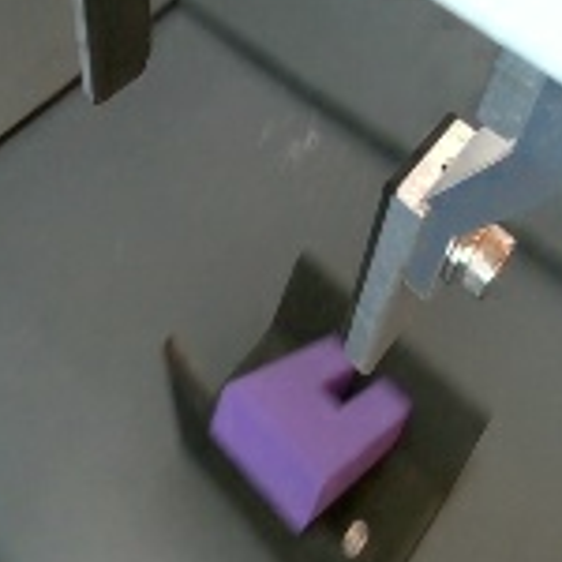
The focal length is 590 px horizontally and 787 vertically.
Range to the spot at pixel column 488, row 541? In m, please. Number only.
0.312
Which one is closer to the lens, the spot at pixel column 312, row 526 or the spot at pixel column 522, row 447, in this image?
spot at pixel column 312, row 526
If I drew a straight line from the spot at pixel column 342, row 428 to the spot at pixel column 488, row 541, how long would it be? In m, please. Number only.
0.100
Depth to the spot at pixel column 65, row 271, please. In m, please. Number only.
0.384
Find the depth of the spot at pixel column 342, row 428. In m, please. Number only.
0.271
What distance is there between the spot at pixel column 312, row 545 and the spot at pixel column 65, row 271? In m, please. Number only.
0.228
